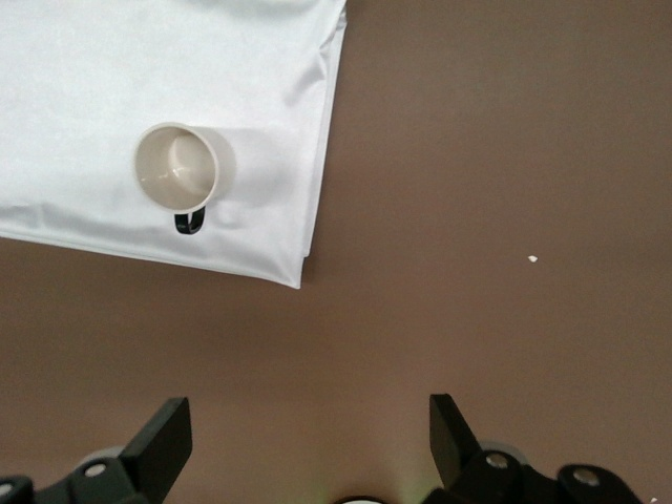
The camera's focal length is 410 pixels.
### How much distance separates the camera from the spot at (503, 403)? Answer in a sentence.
From where the picture was taken, the spot at (503, 403) is about 23.5 inches away.

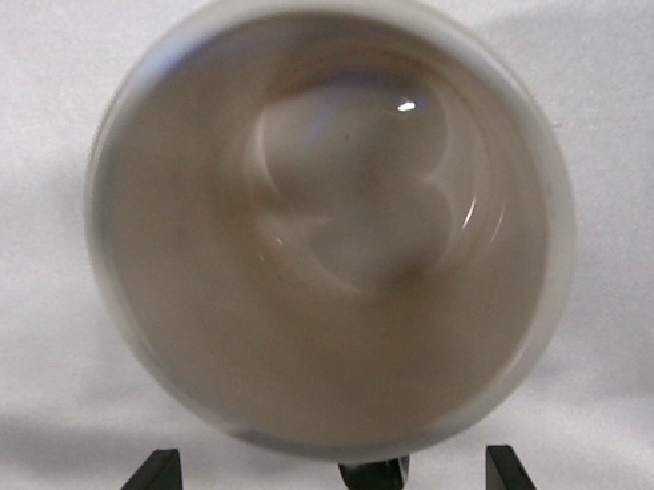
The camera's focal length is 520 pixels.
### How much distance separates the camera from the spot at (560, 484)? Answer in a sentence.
From where the picture was taken, the spot at (560, 484) is about 7.4 inches away.

